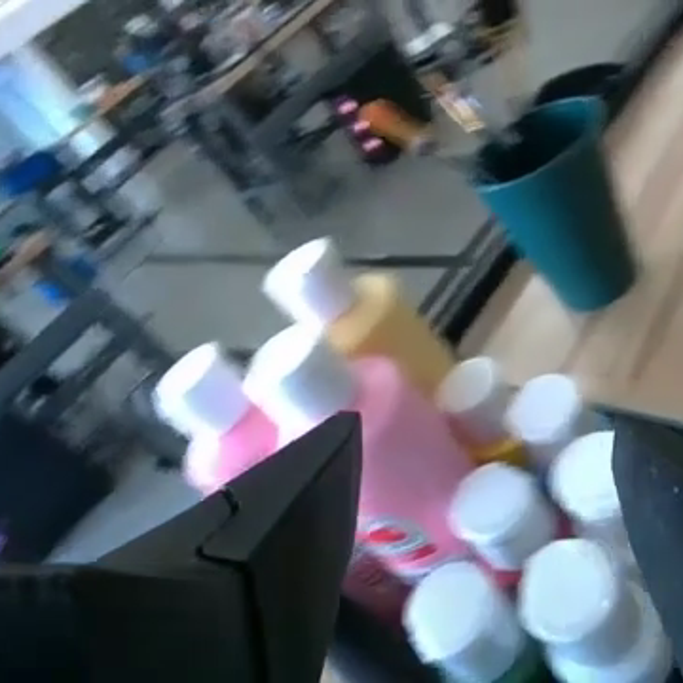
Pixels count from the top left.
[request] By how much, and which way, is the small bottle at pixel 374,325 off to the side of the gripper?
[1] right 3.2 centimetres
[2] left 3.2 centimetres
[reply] [2]
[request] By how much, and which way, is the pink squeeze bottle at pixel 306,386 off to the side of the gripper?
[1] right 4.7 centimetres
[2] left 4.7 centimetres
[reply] [2]
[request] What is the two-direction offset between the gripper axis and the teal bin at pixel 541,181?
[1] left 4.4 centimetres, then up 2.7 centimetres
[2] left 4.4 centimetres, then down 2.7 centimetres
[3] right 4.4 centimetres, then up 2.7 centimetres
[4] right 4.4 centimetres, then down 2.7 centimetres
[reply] [3]
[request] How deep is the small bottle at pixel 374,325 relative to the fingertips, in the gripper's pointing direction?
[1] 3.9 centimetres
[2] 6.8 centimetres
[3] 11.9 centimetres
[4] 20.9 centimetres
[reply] [3]
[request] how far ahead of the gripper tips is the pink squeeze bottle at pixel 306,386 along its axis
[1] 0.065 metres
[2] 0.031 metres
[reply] [1]
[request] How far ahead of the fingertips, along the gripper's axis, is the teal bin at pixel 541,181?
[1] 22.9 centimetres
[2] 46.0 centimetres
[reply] [1]
